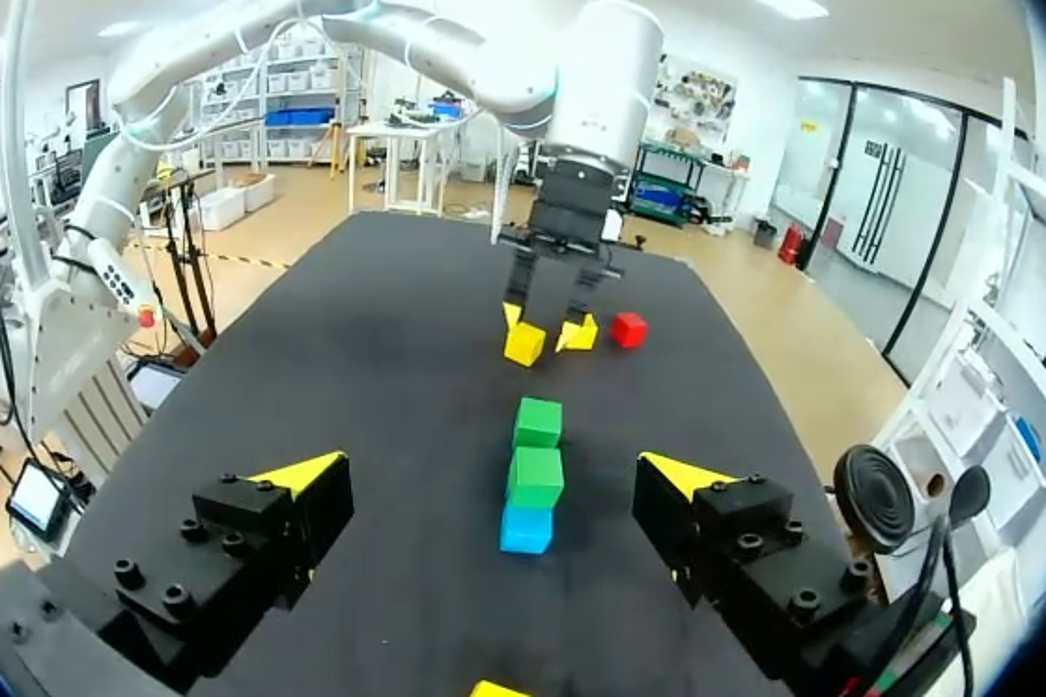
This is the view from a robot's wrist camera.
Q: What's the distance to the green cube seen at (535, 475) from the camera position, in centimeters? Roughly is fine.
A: Its depth is about 23 cm.
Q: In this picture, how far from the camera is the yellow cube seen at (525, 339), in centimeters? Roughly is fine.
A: About 40 cm from the camera.
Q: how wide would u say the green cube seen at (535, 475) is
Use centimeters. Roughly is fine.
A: I'd estimate 3 cm.
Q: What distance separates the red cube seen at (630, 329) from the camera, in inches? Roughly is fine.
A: It's roughly 18 in from the lens.
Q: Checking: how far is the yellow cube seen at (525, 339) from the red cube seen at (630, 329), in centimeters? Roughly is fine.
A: I'd say 14 cm.
